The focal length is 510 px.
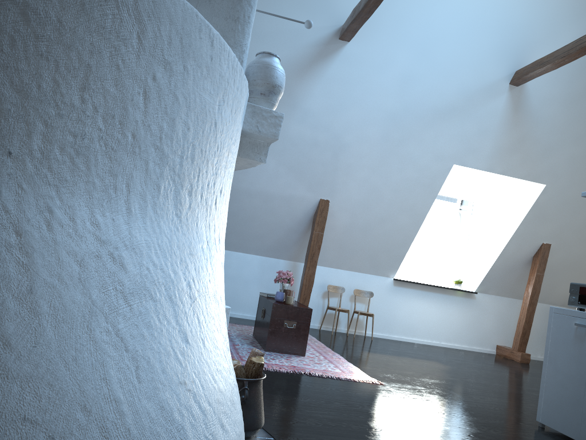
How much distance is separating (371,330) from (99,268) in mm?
7204

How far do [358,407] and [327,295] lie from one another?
4256 millimetres

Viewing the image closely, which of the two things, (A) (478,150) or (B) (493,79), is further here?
(A) (478,150)

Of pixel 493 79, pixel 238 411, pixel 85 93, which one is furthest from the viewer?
pixel 493 79

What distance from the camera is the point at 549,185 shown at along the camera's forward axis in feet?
23.4

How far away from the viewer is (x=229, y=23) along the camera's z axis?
2.24 metres

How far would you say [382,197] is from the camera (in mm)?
7099

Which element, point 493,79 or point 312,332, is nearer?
point 493,79

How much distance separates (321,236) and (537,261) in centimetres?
347

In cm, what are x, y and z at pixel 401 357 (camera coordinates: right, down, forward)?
(134, 170, 629)

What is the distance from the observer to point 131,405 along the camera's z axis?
990mm

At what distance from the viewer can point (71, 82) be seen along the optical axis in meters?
1.13

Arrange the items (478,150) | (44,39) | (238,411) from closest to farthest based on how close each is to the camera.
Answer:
(44,39)
(238,411)
(478,150)

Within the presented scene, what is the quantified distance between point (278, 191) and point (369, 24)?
2.44 meters

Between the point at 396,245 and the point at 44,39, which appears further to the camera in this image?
the point at 396,245

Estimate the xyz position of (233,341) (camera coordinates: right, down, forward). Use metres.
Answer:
(-0.62, 1.28, 5.35)

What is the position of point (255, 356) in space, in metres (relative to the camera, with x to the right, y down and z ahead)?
(-0.21, 0.75, 2.81)

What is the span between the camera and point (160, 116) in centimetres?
137

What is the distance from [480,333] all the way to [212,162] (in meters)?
7.74

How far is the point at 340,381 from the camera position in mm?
4325

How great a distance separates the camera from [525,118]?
6.47 meters

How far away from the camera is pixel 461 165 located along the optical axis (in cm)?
684

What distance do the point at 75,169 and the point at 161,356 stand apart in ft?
1.52
